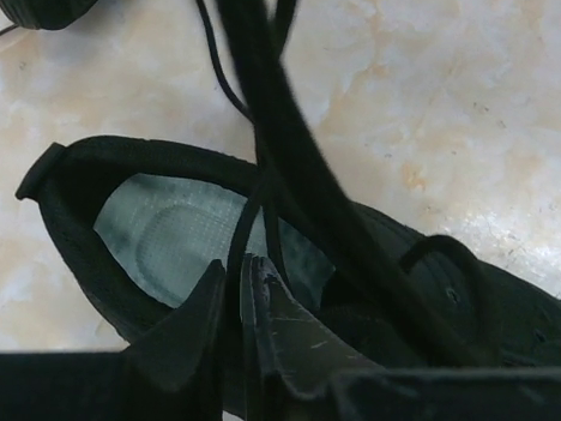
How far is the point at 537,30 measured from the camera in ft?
0.875

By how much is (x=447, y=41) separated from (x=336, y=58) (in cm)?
5.7

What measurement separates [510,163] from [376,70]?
79 mm

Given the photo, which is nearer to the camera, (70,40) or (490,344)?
(490,344)

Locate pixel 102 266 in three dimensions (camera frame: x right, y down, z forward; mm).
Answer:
(-54, 17, 152)

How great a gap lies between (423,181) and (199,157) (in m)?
0.127

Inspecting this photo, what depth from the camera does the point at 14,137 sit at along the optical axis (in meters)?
0.283

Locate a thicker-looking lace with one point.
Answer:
(288, 119)

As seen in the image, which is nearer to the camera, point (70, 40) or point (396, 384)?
point (396, 384)

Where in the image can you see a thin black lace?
(251, 215)

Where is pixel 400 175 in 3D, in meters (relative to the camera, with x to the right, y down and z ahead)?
(0.057, -0.017, 0.253)

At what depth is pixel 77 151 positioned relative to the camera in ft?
0.491

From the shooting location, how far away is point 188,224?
19.6 cm

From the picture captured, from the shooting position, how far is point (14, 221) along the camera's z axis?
268 millimetres

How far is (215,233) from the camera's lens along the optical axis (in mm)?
193

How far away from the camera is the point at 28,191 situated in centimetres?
14.2

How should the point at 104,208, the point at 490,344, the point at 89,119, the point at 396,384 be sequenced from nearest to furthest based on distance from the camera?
the point at 396,384
the point at 490,344
the point at 104,208
the point at 89,119

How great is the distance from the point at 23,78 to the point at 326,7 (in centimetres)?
18.1

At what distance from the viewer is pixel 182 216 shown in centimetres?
19.7
